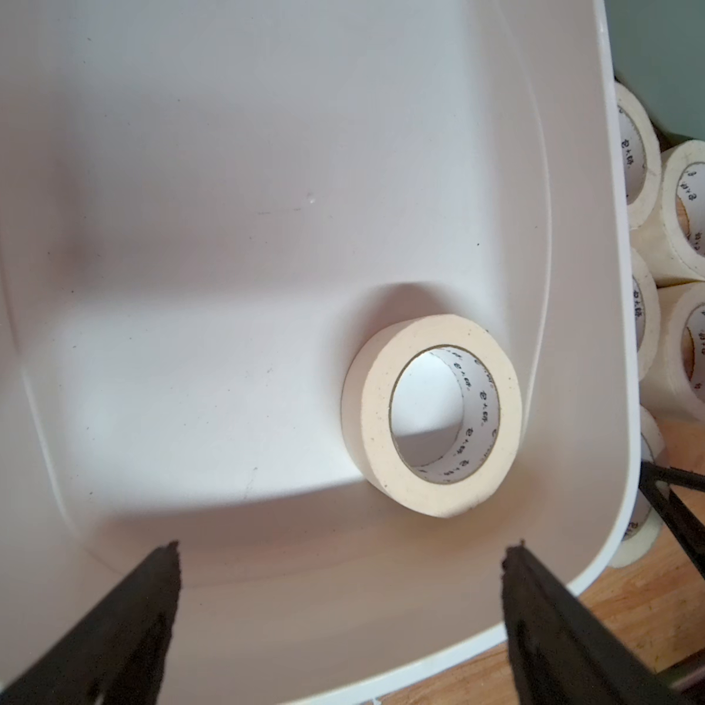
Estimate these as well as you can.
**Question:** How much more forward travel do the fingers need to be level with the glossy storage box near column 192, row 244? (Unit: millimetres)
**Answer:** approximately 174 millimetres

**Question:** Say whether the arm needs to shift left or right to align with the art tape.
**Answer:** right

**Question:** Given the wrist camera frame, should the end effector be moved up or down to point directly at the glossy storage box?
**Answer:** up

**Question:** How far laterally do the gripper fingers have to travel to be aligned with the glossy storage box? (Unit: millimetres)
**Answer:** left: 85 millimetres

**Question:** The art tape — how far ahead of the fingertips along the approach axis? (Unit: millimetres)
**Answer:** approximately 166 millimetres

